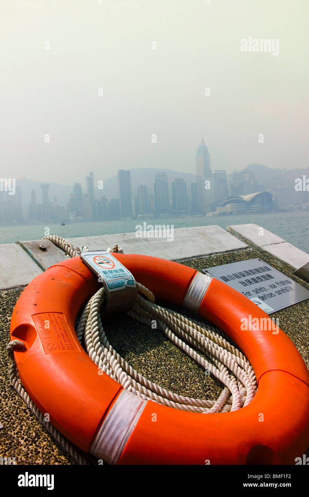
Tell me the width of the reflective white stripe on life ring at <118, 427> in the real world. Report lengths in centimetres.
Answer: roughly 5.4 cm
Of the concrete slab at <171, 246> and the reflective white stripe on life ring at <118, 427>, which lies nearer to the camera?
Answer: the reflective white stripe on life ring
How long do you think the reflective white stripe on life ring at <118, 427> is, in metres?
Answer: roughly 0.133 m
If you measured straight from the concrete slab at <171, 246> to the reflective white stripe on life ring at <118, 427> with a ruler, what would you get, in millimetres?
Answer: roughly 1042 mm
